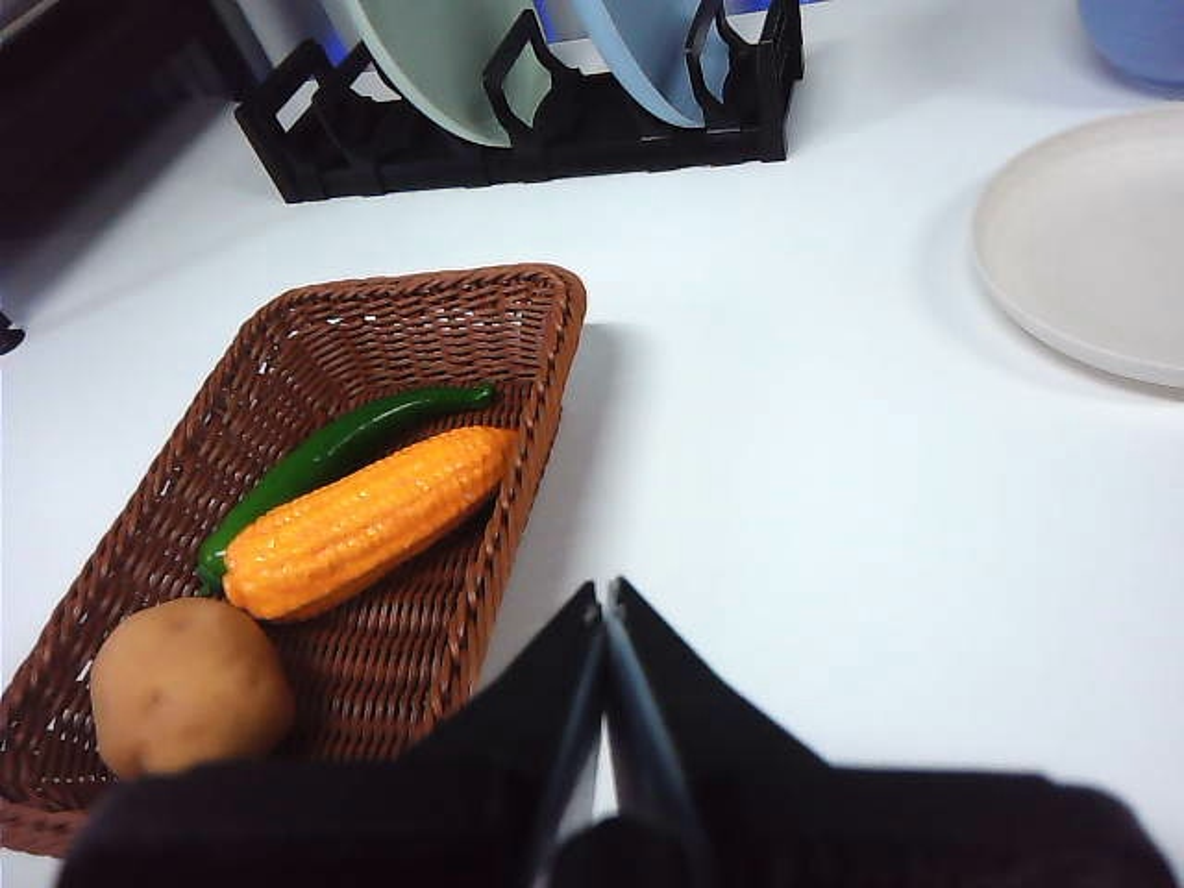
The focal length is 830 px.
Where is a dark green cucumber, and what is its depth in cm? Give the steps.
Location: (324, 461)
Opposite edges: (198, 558), (446, 387)
Size in pixels = √((446 - 198)² + (558 - 387)²) = 301 px
Physical size ≈ 14.1 cm
Depth = focal length · physical size / size in pixels = 830 · 14.1 / 301 = 38.9 cm
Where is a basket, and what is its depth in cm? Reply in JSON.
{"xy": [528, 306], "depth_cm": 43.0}
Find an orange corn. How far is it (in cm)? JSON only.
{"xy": [372, 524], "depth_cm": 35.1}
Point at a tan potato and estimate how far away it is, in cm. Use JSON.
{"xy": [189, 683], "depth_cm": 30.6}
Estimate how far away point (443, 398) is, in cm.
43.3
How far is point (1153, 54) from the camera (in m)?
0.461
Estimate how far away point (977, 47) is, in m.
0.586
